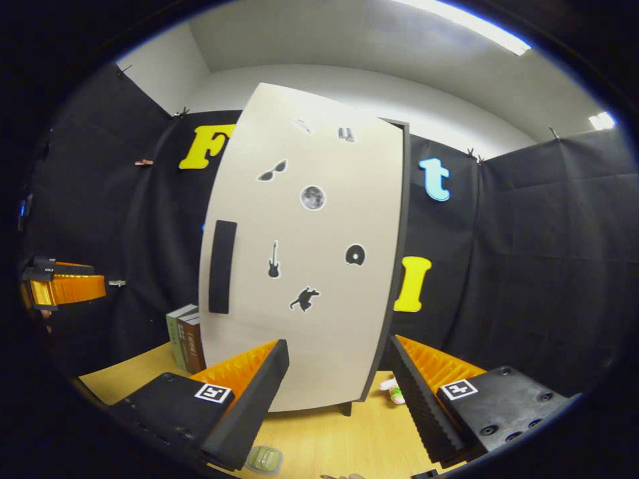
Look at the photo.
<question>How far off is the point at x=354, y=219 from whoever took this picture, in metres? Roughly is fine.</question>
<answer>0.37 metres.</answer>
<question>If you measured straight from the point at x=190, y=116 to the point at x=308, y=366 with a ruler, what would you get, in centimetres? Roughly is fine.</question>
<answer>139 centimetres.</answer>
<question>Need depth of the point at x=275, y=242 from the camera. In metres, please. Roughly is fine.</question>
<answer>0.32 metres.</answer>
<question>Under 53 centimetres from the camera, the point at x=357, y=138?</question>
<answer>Yes.</answer>
